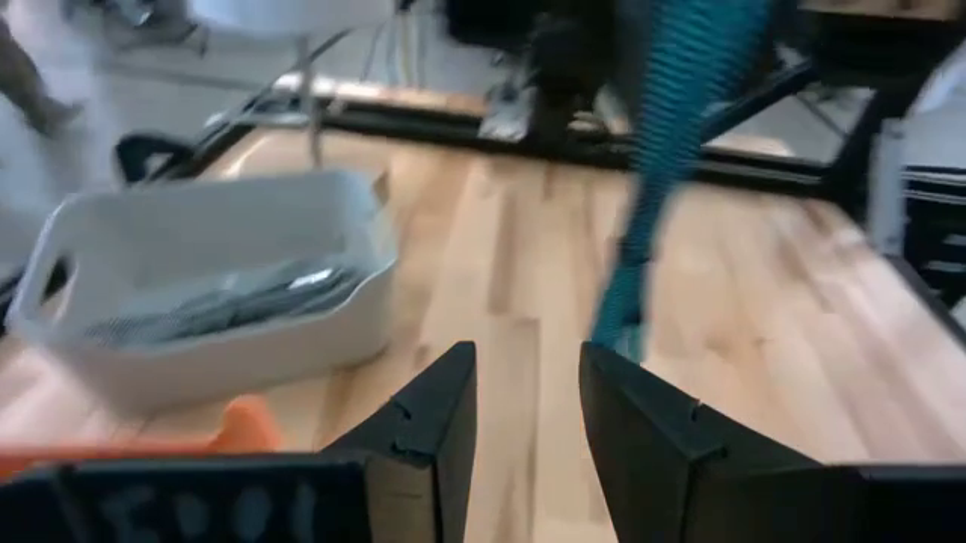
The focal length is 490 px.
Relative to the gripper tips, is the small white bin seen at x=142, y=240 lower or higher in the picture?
higher

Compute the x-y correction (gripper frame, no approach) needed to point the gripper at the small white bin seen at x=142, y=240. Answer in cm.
left: 26 centimeters, down: 4 centimeters

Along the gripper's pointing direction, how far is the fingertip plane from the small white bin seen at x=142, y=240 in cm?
approx. 24 centimeters

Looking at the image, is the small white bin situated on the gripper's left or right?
left

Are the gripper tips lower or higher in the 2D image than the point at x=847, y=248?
lower

